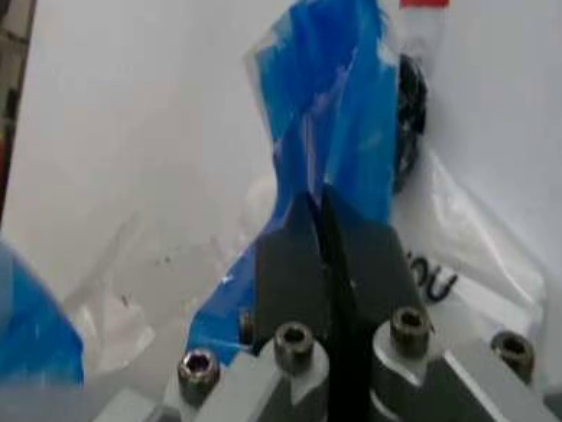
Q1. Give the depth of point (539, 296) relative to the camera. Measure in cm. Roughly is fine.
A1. 38cm

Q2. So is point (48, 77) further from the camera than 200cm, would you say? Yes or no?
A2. No

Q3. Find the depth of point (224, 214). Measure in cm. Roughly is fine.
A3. 60cm

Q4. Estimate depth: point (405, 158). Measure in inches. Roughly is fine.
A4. 18in

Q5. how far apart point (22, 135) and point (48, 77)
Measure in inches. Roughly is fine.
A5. 5in

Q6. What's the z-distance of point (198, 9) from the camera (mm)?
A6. 656mm

